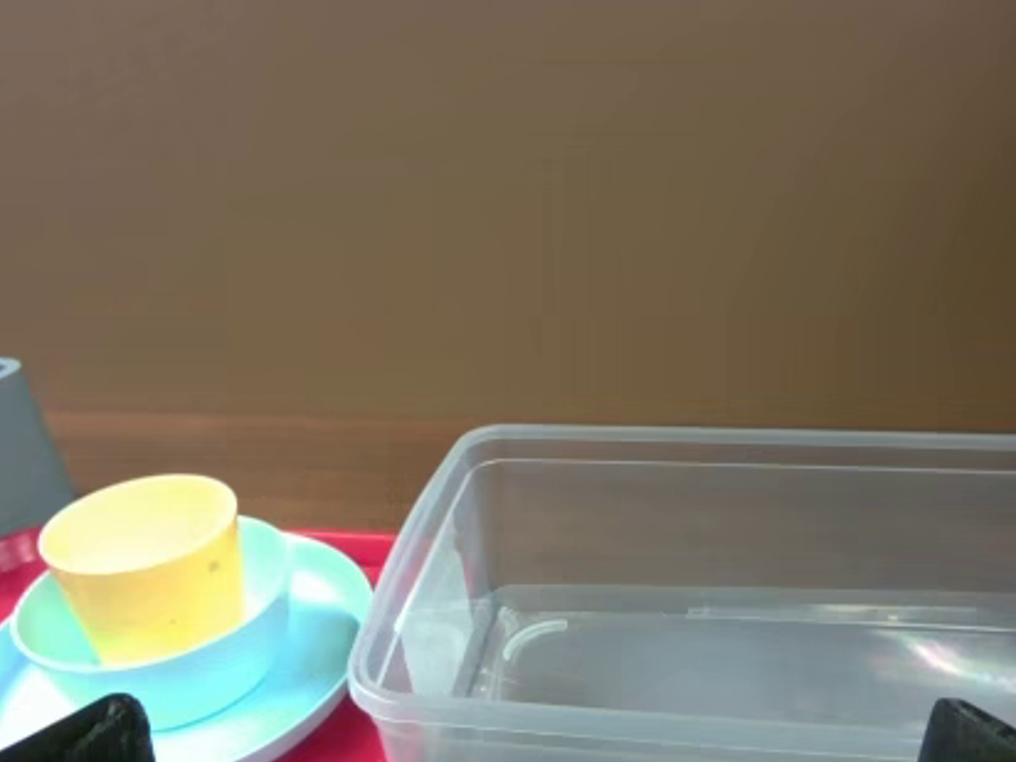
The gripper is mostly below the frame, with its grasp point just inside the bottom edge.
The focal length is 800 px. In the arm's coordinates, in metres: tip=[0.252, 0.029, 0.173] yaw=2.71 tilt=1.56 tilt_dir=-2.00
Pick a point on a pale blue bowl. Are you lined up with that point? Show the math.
Pale blue bowl: pixel (183, 686)
Going straight down, the gripper lands: below the picture
Offset right in the picture: about -0.146 m
Offset up in the picture: about 0.173 m
Picture right, in the arm's axes = (cos(yaw), sin(yaw)) = (cos(2.71), sin(2.71)) = (-0.908, 0.418)
Picture up, in the arm's axes = (-sin(yaw), cos(yaw)) = (-0.418, -0.908)
Move = offset right * picture right + offset up * picture up = -0.146 * (-0.908, 0.418) + 0.173 * (-0.418, -0.908) = (0.060, -0.218) m
New position = tip + move = (0.252, 0.029) + (0.060, -0.218) = (0.312, -0.189) m
Distance to move = sqrt(0.060^2 + (-0.218)^2) = 0.226 m
Lined up (within 0.02 m)? 0.226 >= 0.02, so no
